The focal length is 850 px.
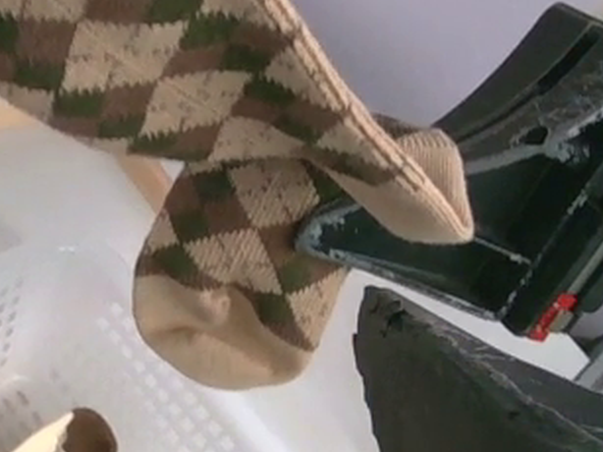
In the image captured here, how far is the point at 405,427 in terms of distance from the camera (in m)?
0.13

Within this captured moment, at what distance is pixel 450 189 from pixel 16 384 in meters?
0.34

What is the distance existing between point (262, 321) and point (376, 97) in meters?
0.65

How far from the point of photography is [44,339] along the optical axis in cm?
48.2

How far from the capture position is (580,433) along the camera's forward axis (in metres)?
0.09

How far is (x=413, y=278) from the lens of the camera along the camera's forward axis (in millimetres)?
302

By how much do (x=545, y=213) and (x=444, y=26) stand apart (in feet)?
1.90

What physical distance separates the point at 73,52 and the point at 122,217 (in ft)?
1.47

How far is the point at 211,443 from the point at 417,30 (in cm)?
54.0

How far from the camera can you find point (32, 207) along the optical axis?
57.7 cm

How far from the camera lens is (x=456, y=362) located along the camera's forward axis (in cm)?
11.4

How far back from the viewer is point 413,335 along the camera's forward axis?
0.13 metres

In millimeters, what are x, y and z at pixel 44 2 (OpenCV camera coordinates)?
(-54, -47, 169)

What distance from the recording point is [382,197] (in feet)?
0.78

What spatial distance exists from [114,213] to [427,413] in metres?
0.52

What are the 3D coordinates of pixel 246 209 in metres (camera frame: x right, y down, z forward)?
(-0.019, -0.006, 0.281)

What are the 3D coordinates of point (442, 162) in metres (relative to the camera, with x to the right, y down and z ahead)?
(0.038, -0.018, 0.254)

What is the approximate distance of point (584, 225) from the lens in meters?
0.30
